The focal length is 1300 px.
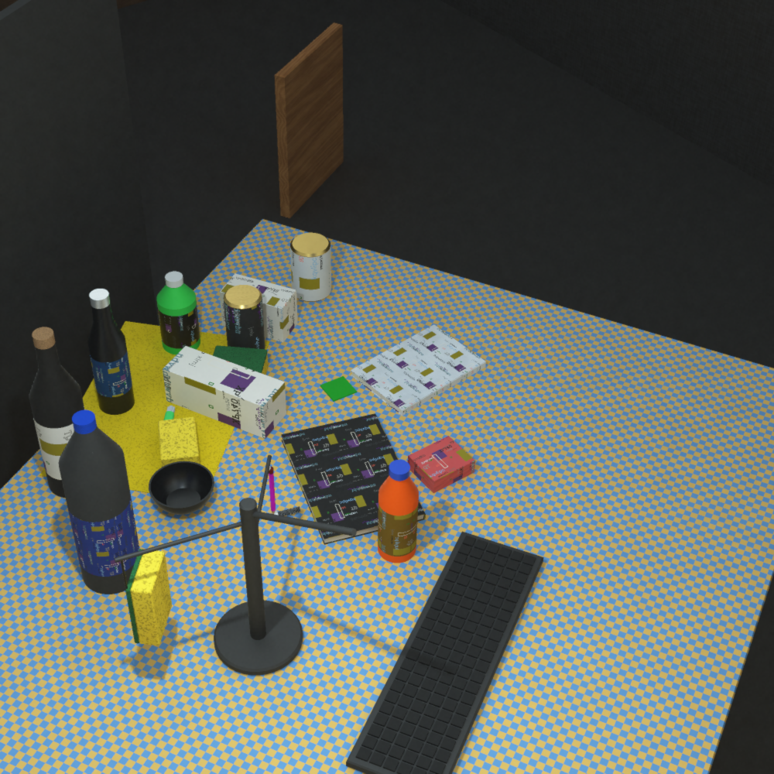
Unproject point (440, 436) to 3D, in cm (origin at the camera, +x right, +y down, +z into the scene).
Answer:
(8.9, 8.1, 214.8)

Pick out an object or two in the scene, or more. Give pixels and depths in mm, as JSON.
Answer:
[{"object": "box", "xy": [225, 392], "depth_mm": 2109}, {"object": "sponge", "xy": [148, 597], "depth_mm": 1649}]

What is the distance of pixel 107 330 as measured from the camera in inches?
81.36

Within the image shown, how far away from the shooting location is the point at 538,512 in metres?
2.024

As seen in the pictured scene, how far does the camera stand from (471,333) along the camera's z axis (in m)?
2.350

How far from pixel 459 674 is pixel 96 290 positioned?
82.6cm

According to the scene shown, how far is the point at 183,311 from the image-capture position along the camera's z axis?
2.228m

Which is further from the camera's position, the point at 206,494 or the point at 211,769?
the point at 206,494

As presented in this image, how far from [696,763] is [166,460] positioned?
91.4 cm

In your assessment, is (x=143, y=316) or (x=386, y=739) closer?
(x=386, y=739)

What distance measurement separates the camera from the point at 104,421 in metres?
2.158

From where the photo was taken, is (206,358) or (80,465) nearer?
(80,465)

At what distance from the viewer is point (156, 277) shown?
367.4 centimetres

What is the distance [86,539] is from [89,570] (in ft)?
0.223

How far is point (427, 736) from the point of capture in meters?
1.702

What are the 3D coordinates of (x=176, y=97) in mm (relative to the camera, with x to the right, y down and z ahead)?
(-722, -992, 4438)

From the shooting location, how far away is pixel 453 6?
4983 millimetres

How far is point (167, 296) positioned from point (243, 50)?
2699 millimetres
